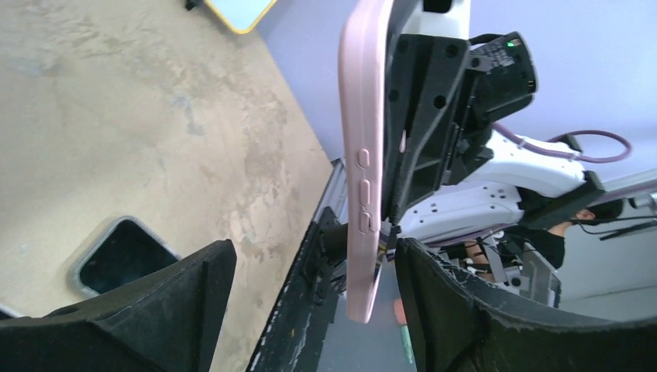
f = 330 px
Quick check: fingertips to the pink rubbery phone case located at (361, 63), along the approach axis, how far?
Answer: approximately 0.6 centimetres
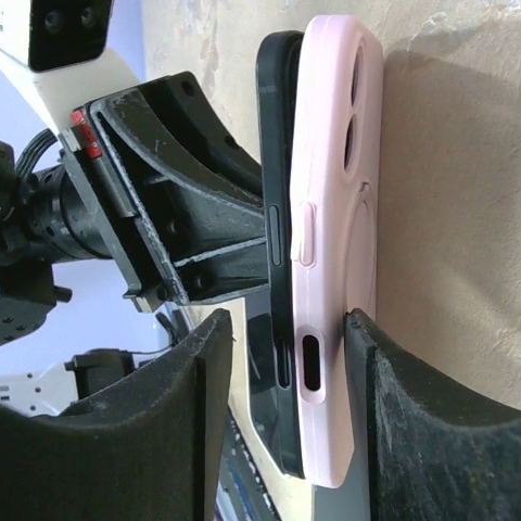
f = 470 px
Quick check: fingertips to the pink rubbery phone case located at (340, 75), along the approach axis, how far?
Answer: approximately 3.8 centimetres
